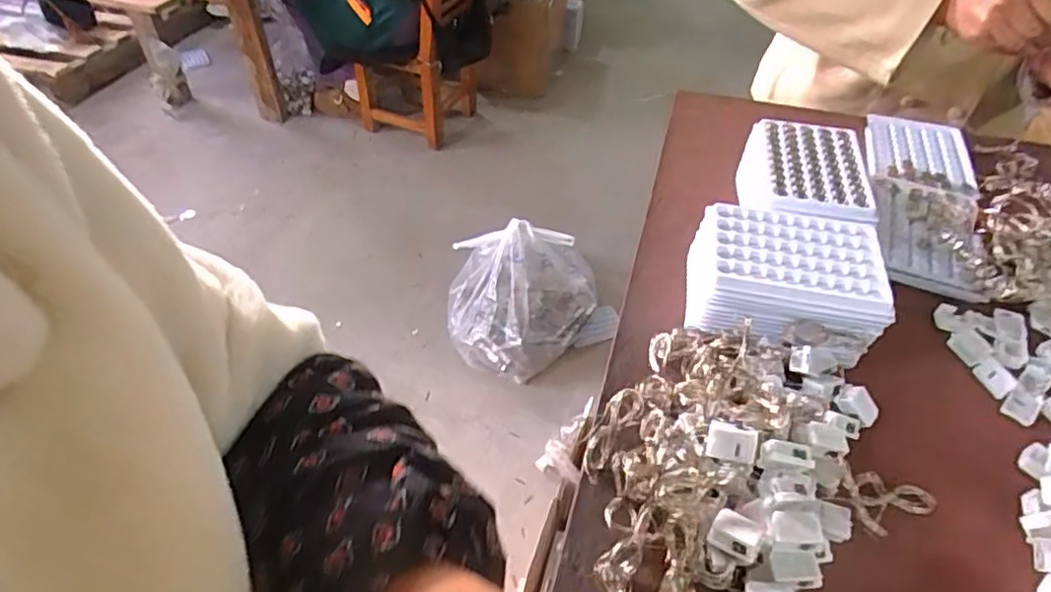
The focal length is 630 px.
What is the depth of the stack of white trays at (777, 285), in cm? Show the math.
Edge pixels: (685, 270), (894, 302)
Real size ≈ 16.3 cm
Size in pixels = √((894 − 685)² + (302 − 270)²) = 211 px
Depth = focal length × real size ÷ size in pixels = 630 × 16.3 ÷ 211 = 48.7 cm
